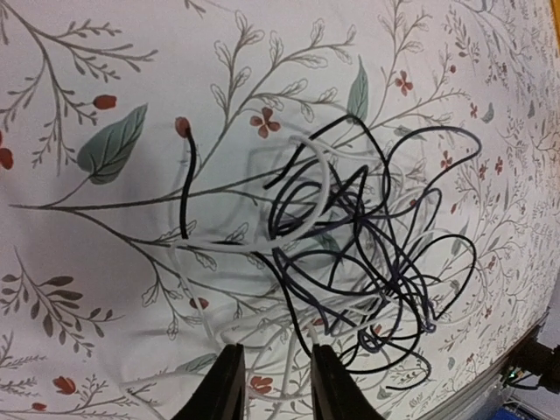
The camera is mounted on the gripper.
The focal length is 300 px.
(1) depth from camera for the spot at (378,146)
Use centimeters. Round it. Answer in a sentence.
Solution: From the lens, the spot at (378,146) is about 14 centimeters away.
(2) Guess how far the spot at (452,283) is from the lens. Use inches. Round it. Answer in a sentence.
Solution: The z-distance from the camera to the spot at (452,283) is 8 inches.
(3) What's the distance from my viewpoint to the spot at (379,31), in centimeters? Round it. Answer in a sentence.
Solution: The distance from the camera to the spot at (379,31) is 13 centimeters.
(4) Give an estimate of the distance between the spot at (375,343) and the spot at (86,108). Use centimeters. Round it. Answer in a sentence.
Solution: The spot at (375,343) and the spot at (86,108) sit about 20 centimeters from each other.
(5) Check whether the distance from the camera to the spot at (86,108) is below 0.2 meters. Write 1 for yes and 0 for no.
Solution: 1
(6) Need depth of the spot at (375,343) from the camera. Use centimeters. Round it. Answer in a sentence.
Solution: The spot at (375,343) sits 17 centimeters from the camera.
